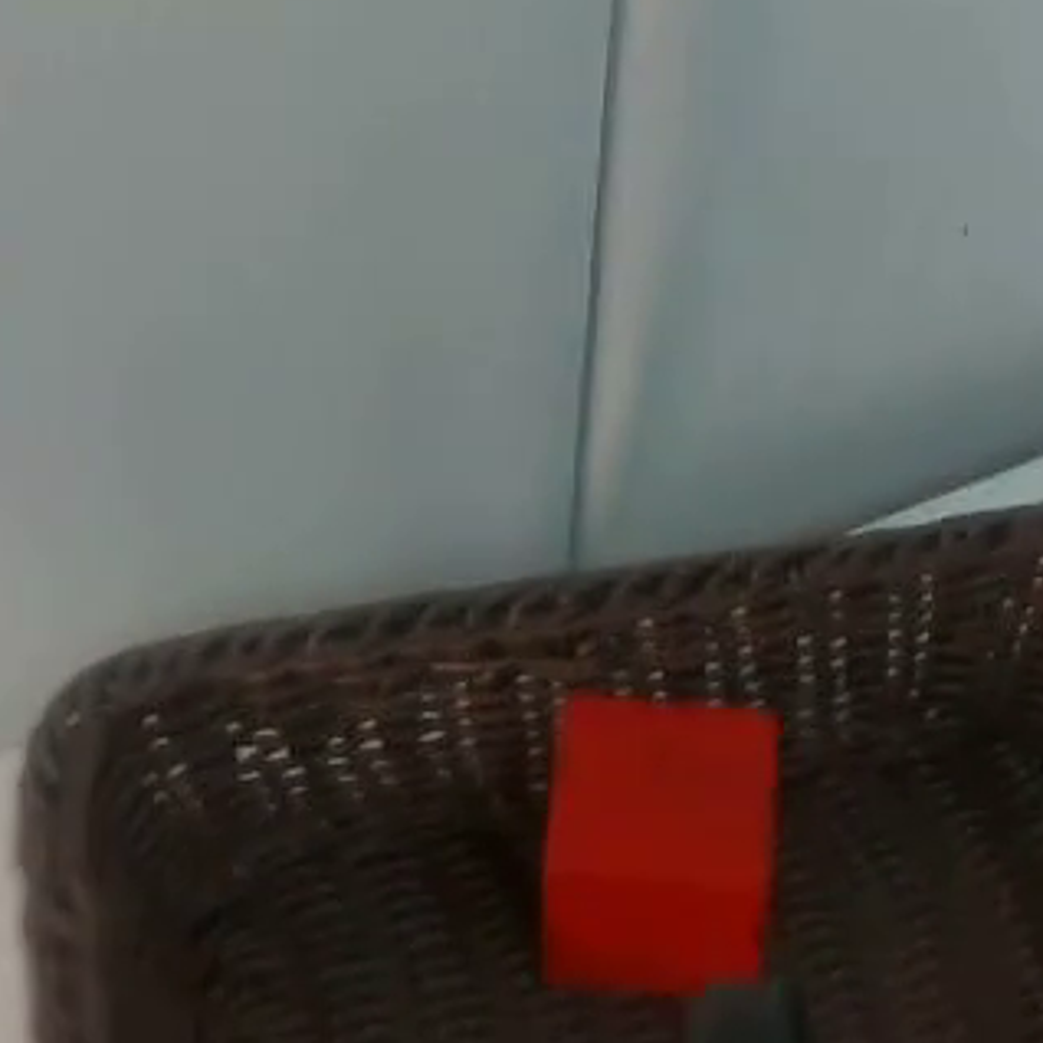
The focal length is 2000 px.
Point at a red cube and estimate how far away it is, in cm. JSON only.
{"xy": [660, 795], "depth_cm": 44.5}
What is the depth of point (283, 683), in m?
0.461
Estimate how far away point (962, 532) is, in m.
0.489
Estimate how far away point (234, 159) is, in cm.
38.2
